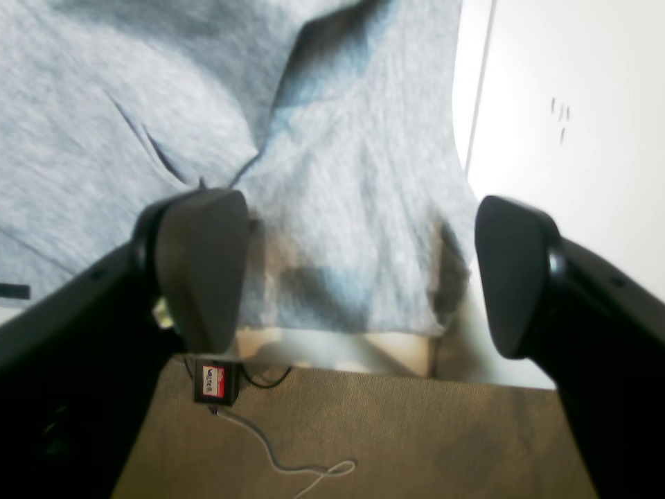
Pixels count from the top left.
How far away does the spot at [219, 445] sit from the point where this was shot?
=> 40.3 inches
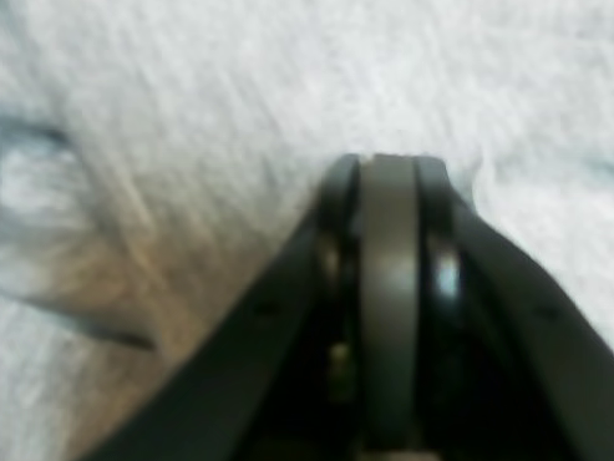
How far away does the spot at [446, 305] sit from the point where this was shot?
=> 3.6 inches
